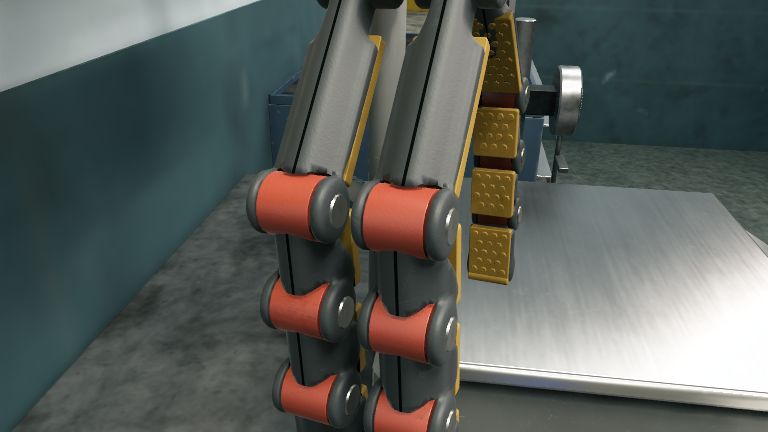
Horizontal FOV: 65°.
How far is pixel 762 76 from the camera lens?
3.525 metres

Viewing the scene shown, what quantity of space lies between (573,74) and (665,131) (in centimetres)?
344.0

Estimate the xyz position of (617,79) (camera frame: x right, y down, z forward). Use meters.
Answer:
(1.401, -0.819, 3.641)

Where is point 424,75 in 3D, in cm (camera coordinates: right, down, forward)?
(0.9, -3.0, 12.9)

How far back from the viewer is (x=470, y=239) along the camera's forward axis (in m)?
0.268

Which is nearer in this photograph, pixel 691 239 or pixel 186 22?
pixel 691 239

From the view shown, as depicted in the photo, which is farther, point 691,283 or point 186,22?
point 186,22

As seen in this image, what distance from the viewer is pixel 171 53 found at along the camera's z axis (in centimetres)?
68.3

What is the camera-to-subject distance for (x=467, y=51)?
5.19 inches

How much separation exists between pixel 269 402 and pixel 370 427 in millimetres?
377

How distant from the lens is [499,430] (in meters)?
0.411

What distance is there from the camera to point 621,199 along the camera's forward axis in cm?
61.4

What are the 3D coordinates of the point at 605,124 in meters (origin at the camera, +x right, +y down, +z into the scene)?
(1.375, -0.568, 3.766)

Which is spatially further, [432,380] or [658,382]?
[658,382]

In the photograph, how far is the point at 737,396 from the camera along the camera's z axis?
0.362 metres

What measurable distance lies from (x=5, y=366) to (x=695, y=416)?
0.490m

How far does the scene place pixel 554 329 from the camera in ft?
1.363

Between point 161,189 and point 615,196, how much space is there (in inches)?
19.32

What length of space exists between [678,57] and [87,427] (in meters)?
3.798

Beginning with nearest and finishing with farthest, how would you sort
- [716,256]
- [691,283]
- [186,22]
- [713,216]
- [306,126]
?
[306,126], [691,283], [716,256], [713,216], [186,22]

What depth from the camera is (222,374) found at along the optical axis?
20.69 inches

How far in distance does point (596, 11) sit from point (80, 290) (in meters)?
3.534

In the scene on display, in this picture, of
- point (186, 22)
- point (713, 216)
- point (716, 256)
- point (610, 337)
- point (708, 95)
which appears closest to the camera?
point (610, 337)
